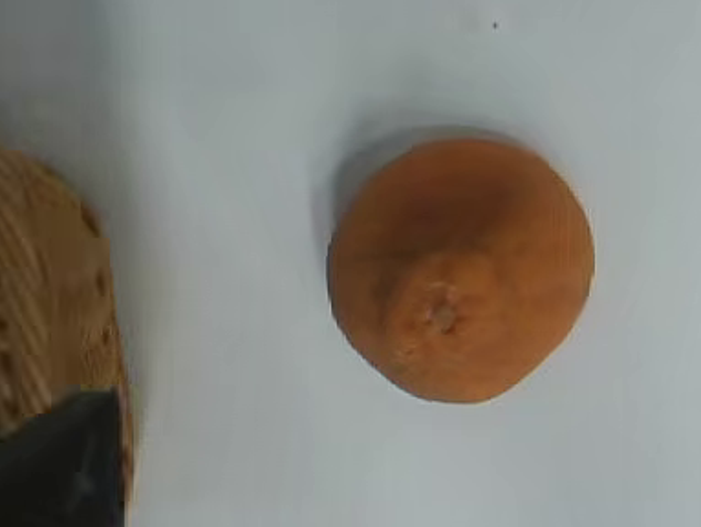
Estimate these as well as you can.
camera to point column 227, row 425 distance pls From the viewpoint of this photo, point column 227, row 425 is 352 mm away.
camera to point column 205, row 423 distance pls From the viewpoint of this photo, point column 205, row 423 is 354 mm away.
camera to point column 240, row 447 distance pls From the viewpoint of this photo, point column 240, row 447 is 352 mm away.
